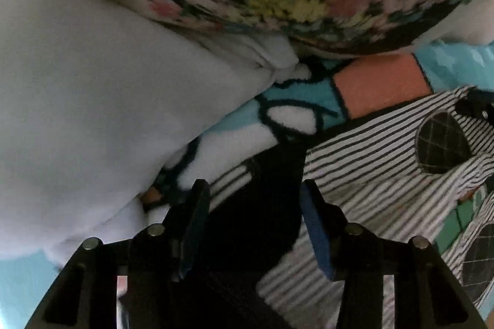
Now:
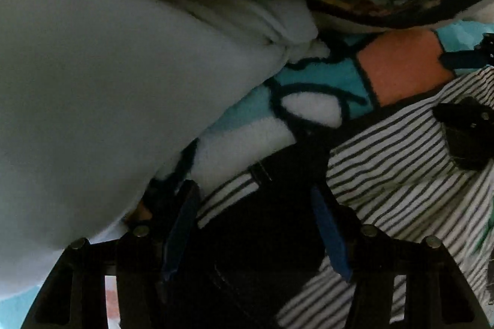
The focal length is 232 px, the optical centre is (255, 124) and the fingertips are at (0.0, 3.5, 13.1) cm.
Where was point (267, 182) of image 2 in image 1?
[258, 174]
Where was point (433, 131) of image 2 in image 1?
[401, 140]
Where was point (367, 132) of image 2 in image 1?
[338, 138]
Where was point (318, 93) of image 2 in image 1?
[298, 107]
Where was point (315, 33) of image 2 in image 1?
[296, 60]
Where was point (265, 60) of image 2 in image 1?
[256, 80]
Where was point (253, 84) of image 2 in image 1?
[247, 98]
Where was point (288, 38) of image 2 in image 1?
[274, 64]
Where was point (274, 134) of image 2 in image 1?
[261, 137]
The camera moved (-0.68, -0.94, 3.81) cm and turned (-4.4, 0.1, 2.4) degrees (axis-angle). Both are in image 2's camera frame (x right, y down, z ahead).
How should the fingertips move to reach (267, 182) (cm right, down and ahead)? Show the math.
Same point in image 1: (258, 174)
Lens distortion: small
With the camera's turn undone = (258, 174) rotated by (4.4, -0.1, -2.4) degrees = (259, 155)
Disparity in y = 155 − 182 = -27 px
Pixels from centre = 155 − 124 = 31 px
Depth = (focal length × move down − pixels from centre × move ahead) / disparity = (232 × (-0.94) − 31 × 3.81) / (-27) = (-218.08 − 118.11) / (-27) = -336.19 / (-27) = 12.5 cm
Right of the camera = (x − centre x) × depth / focal length = (267 − 255) × 12.5 / 232 = 0.6 cm
Down from the camera = (y − centre y) × depth / focal length = (182 − 124) × 12.5 / 232 = 3.1 cm
Offset = (right, down, depth) − fingertips = (0.6, 3.1, 12.5) − (0.0, 3.5, 13.1) = (0.6, -0.4, -0.6) cm
Between the fingers? yes
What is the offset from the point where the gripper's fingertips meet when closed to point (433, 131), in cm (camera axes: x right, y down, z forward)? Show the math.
Same point in image 1: (401, 140)
Lens distortion: too large to triangulate
Estimated depth ≈ 14.0 cm
Right of the camera ≈ 13.8 cm
Down from the camera ≈ 0.5 cm
Offset = (right, down, depth) − fingertips = (13.8, 0.5, 14.0) − (0.0, 3.5, 13.1) = (13.8, -3.0, 0.9) cm
Between the fingers? no
